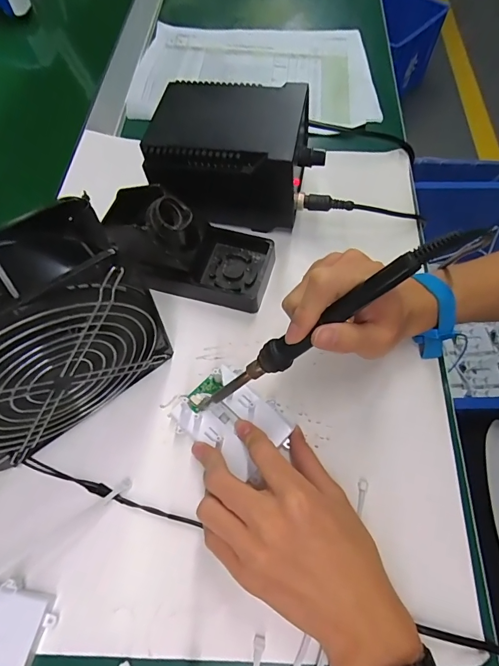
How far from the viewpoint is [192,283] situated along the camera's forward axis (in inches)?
13.78

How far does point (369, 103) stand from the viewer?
0.487 meters

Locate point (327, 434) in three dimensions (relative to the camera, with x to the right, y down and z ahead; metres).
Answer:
(0.065, 0.083, 0.308)

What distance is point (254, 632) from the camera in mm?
247

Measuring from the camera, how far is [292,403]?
1.044 ft

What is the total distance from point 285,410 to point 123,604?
0.172 meters

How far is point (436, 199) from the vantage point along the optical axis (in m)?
0.671

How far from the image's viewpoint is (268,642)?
245 millimetres

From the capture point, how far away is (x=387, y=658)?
201 mm

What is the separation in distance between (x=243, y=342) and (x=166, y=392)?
7.8 cm

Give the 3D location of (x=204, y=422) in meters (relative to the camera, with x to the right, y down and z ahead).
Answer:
(-0.034, 0.071, 0.304)

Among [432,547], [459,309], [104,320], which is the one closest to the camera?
[104,320]

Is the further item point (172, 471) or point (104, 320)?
point (172, 471)

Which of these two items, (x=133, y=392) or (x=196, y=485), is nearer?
(x=196, y=485)

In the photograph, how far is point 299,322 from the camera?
0.238m

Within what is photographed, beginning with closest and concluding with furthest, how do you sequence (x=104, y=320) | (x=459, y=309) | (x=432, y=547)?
(x=104, y=320) → (x=432, y=547) → (x=459, y=309)

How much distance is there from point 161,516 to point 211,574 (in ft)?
0.172

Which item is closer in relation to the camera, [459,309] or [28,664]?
[28,664]

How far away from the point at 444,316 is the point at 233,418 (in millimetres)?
194

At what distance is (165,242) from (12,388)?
16.0 centimetres

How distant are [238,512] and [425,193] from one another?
2.119ft

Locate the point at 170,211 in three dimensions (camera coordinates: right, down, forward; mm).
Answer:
(-66, -104, 337)

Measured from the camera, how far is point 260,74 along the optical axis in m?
0.536
